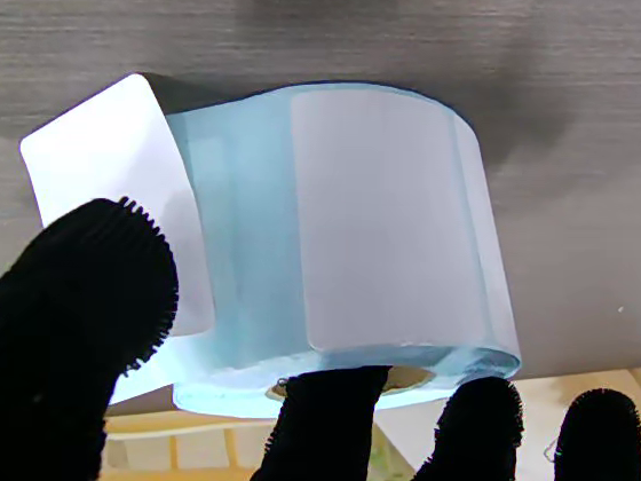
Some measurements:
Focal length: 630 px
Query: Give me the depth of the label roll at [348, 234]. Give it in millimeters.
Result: Maybe 122 mm.
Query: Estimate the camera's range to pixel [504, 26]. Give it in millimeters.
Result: Depth: 129 mm.
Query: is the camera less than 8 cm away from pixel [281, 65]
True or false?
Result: False
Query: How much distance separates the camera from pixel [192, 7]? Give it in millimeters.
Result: Somewhere near 121 mm.
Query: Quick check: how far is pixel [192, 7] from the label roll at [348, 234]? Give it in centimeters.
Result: 5 cm
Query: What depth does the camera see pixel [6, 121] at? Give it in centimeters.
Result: It's about 15 cm away.
